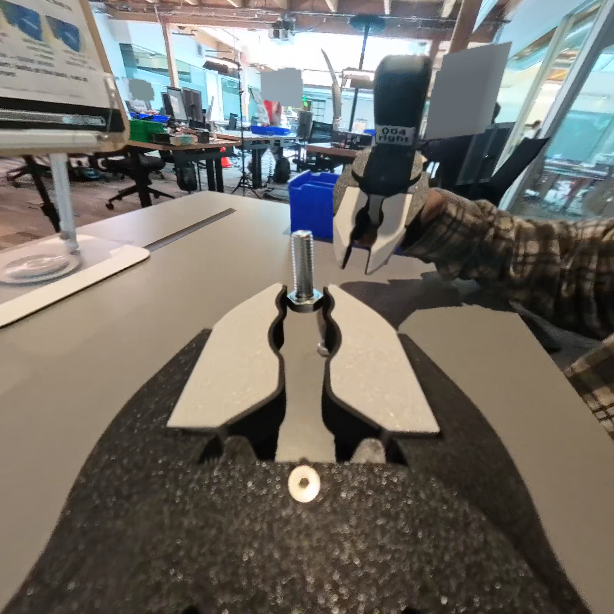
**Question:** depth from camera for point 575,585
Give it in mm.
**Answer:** The distance from the camera to point 575,585 is 143 mm.

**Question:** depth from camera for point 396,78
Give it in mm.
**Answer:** The distance from the camera to point 396,78 is 207 mm.

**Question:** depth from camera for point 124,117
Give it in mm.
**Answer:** The distance from the camera to point 124,117 is 365 mm.

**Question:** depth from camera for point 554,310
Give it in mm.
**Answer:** The distance from the camera to point 554,310 is 363 mm.

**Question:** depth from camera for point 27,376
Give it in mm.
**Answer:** The distance from the camera to point 27,376 is 215 mm.

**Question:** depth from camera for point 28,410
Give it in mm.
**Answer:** The distance from the camera to point 28,410 is 192 mm.

